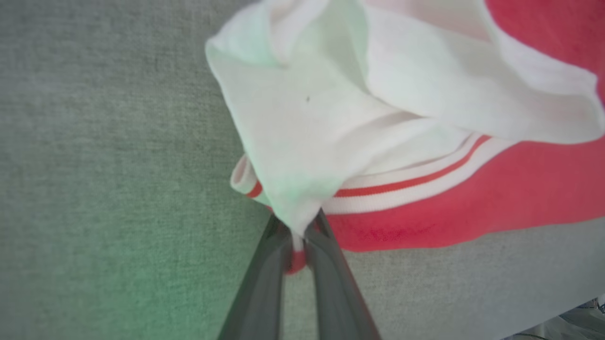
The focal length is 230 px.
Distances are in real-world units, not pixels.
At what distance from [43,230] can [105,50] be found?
0.064 metres

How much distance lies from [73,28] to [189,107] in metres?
0.041

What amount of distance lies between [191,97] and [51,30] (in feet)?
0.149

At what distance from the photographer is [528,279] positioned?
15.0 centimetres

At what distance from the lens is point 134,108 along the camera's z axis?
0.079 m

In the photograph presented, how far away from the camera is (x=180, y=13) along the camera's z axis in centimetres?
7.8

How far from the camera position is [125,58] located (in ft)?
0.247

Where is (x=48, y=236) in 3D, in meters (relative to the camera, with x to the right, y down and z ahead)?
(-0.086, 0.025, 0.075)

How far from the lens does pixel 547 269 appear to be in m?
0.153

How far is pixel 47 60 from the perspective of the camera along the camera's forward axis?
0.069 meters

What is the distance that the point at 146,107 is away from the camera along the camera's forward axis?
3.14 inches

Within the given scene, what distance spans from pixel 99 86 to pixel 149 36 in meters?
0.023

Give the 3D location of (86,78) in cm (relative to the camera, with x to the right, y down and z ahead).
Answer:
(-7.0, -2.8, 7.3)

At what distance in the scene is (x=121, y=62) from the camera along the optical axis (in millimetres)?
75

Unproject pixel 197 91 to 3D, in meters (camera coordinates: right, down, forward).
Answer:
(-0.038, -0.026, 0.084)

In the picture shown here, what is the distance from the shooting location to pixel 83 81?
0.072 metres

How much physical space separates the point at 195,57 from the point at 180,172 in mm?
42
